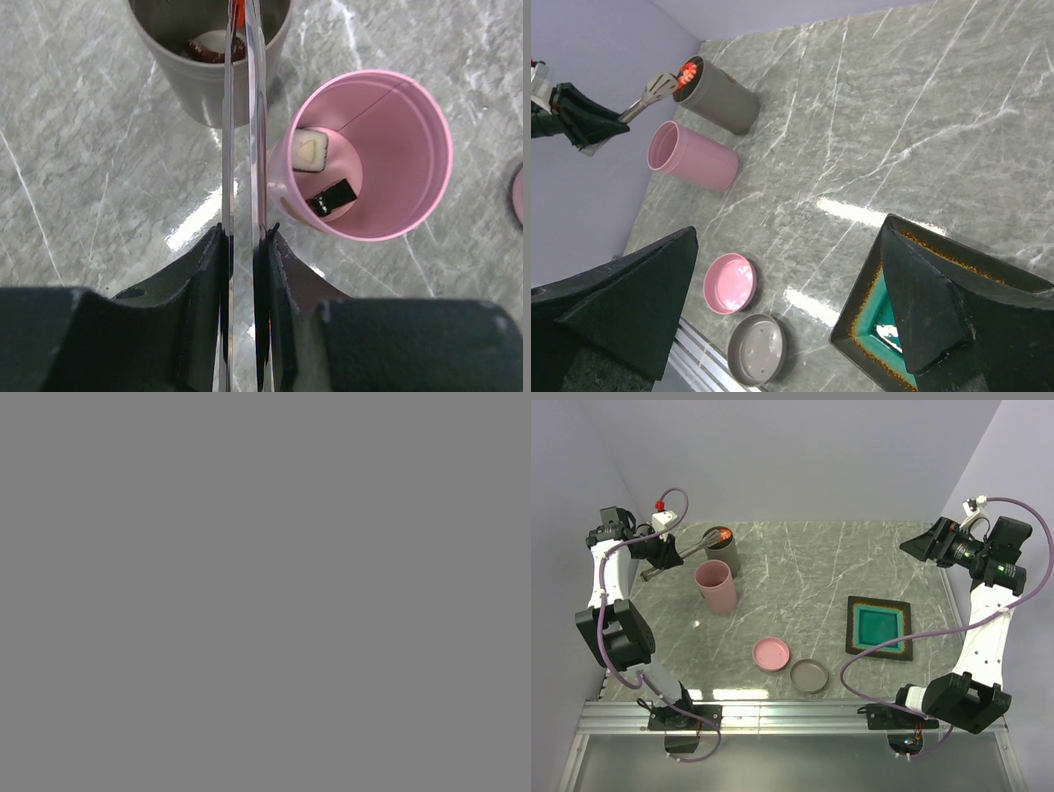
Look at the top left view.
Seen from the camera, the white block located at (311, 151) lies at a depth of 0.319 metres.
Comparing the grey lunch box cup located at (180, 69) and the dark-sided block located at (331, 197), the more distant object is the dark-sided block.
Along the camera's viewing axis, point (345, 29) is 0.353 metres out.
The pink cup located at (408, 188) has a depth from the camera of 0.237 metres.
